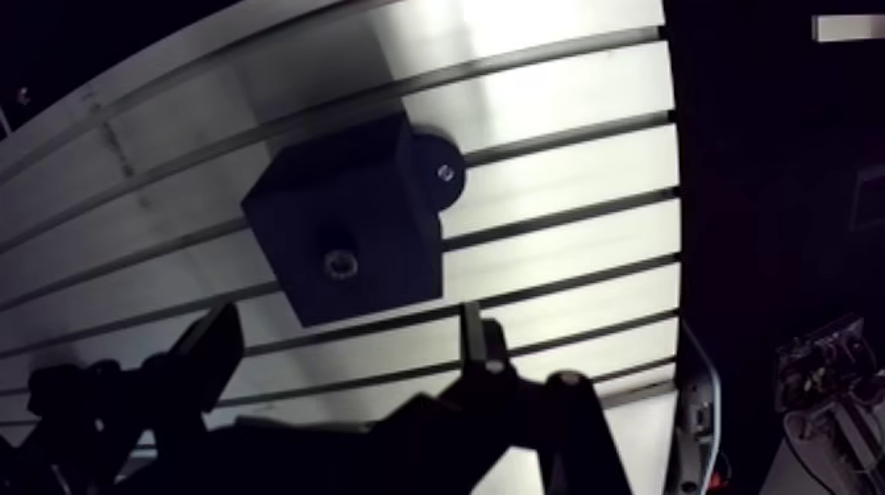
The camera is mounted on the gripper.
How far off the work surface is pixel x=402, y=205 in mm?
70
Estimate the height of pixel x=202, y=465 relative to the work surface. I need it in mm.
214
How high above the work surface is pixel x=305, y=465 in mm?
211
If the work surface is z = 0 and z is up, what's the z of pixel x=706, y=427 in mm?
24
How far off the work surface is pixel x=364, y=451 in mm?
207
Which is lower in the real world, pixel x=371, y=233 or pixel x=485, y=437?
pixel x=371, y=233
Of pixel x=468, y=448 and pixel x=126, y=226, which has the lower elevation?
pixel x=126, y=226
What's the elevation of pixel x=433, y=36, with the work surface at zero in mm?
0
